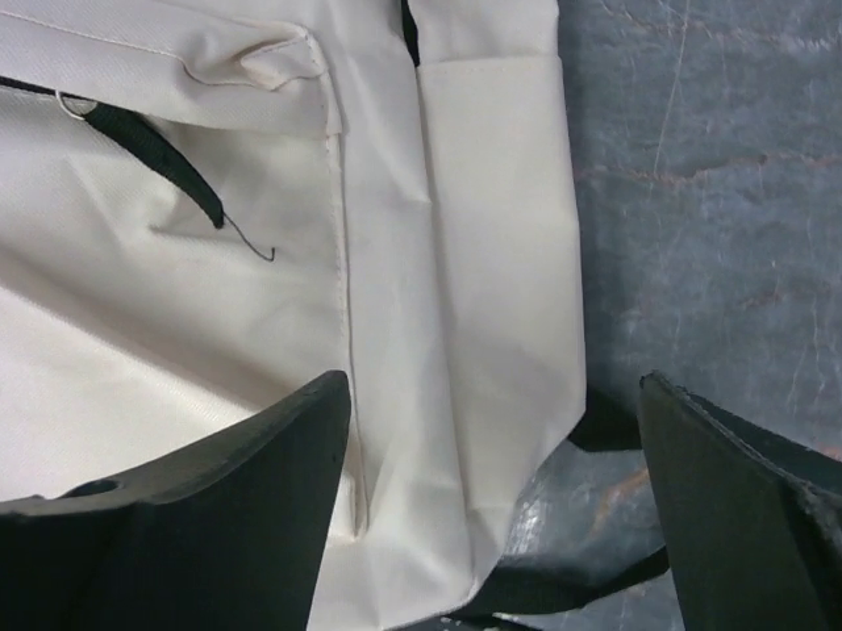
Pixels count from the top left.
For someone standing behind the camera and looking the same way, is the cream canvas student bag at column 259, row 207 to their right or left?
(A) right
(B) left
(B) left
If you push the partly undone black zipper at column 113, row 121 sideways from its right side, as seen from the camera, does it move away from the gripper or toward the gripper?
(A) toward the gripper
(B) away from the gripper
(B) away from the gripper
